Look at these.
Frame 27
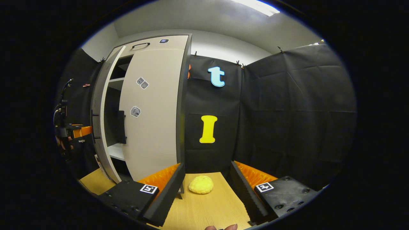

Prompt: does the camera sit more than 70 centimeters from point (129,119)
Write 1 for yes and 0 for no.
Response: 0

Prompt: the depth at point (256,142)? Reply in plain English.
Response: I'd say 86.2 centimeters.

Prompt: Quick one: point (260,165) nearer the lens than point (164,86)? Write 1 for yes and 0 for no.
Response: 0

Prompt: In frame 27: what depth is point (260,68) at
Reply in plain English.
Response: 87.7 centimeters.

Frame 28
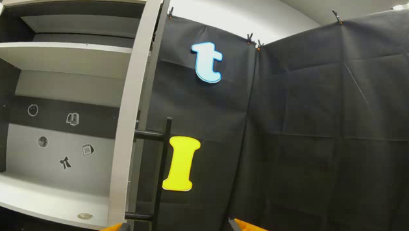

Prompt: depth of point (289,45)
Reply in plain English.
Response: The camera is 112.0 centimeters from point (289,45).

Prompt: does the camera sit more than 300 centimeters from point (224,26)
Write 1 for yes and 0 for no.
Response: 0

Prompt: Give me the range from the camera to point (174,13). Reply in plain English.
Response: 125.9 centimeters.

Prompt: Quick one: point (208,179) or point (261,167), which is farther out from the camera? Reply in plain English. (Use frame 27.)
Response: Probably point (261,167).

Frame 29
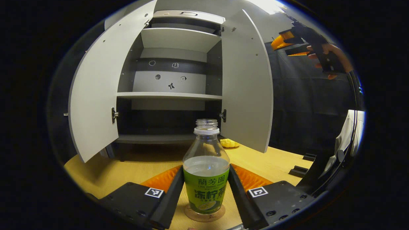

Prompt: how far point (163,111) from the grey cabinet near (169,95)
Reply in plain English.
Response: About 27.3 centimeters apart.

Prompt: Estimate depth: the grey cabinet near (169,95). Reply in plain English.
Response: That's 40.1 centimeters.

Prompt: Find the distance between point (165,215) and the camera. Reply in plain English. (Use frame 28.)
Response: Depth: 97.1 centimeters.

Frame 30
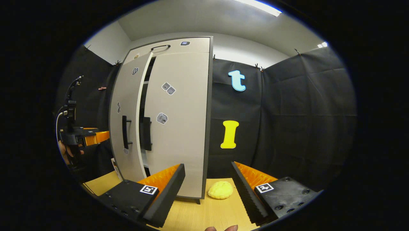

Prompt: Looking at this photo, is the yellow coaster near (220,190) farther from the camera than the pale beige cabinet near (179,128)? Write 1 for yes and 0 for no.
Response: 1

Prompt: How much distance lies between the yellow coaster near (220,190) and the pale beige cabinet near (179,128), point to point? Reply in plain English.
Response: It's about 53.8 centimeters.

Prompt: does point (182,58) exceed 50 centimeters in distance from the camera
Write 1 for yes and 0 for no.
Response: 0

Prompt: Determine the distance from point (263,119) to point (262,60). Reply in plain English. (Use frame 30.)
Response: I'd say 120.3 centimeters.

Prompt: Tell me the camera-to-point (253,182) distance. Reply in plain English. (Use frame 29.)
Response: It's roughly 8.3 centimeters from the lens.

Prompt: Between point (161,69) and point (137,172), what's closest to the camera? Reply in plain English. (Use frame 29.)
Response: Point (137,172), I think.

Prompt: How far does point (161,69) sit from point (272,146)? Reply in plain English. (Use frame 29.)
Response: Around 138.8 centimeters.

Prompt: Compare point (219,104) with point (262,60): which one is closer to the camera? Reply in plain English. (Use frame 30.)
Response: Point (219,104) sits closer.

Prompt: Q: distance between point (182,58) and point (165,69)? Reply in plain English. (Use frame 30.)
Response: It comes to 9.4 centimeters.

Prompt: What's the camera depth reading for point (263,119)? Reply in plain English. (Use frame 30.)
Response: It's 100.6 centimeters away.

